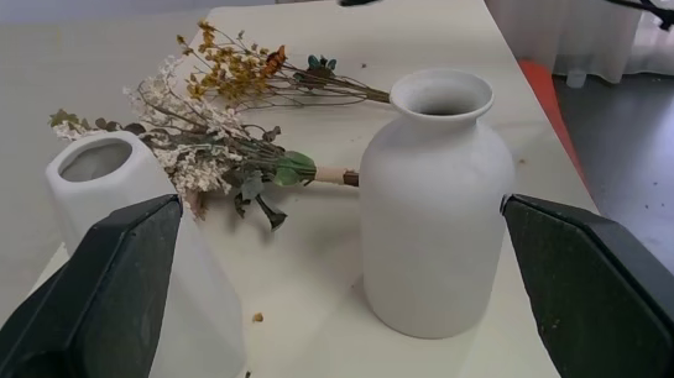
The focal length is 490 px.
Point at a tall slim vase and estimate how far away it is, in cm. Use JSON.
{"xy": [435, 167], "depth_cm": 21.1}
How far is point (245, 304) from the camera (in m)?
0.29
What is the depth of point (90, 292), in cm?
6.5
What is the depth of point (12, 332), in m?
0.06
